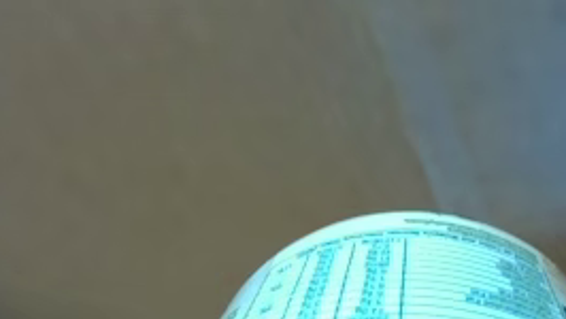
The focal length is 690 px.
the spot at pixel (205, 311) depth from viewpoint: 0.315 meters
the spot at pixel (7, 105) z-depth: 0.283 meters
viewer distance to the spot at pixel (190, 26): 0.205 meters
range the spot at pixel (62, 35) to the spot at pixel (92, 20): 0.017 meters
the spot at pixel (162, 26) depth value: 0.211 meters
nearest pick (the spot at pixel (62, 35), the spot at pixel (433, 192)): the spot at pixel (433, 192)
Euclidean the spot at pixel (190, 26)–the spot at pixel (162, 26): 0.010 meters
